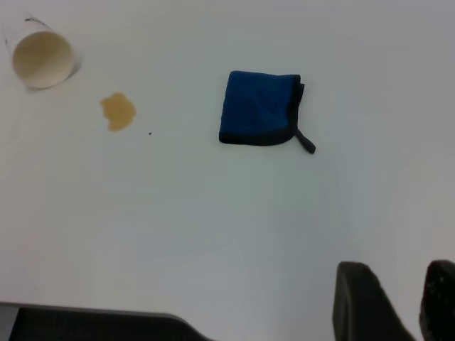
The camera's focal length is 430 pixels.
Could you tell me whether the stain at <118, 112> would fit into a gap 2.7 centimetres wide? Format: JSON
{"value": false}

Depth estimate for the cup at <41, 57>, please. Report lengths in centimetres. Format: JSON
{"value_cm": 62.9}

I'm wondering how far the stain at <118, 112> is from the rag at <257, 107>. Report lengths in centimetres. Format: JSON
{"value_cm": 19.8}

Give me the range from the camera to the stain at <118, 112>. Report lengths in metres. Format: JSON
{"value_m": 0.616}

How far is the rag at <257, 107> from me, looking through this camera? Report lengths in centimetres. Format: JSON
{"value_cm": 59.6}

